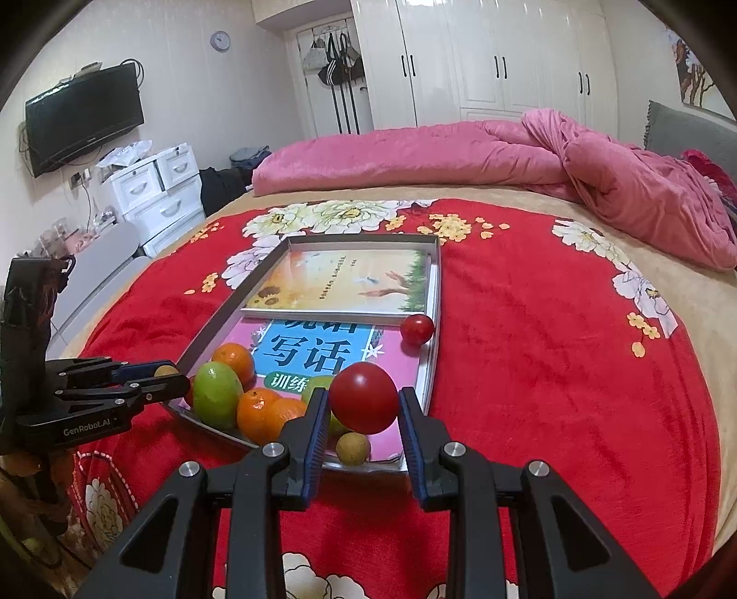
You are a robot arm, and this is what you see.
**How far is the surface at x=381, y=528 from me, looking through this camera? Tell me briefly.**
About 14.0cm.

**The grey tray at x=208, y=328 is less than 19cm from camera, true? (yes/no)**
no

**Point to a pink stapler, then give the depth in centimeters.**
I can't see the pink stapler here.

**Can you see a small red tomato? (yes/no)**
yes

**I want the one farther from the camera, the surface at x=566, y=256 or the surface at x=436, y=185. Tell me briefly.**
The surface at x=436, y=185 is further.

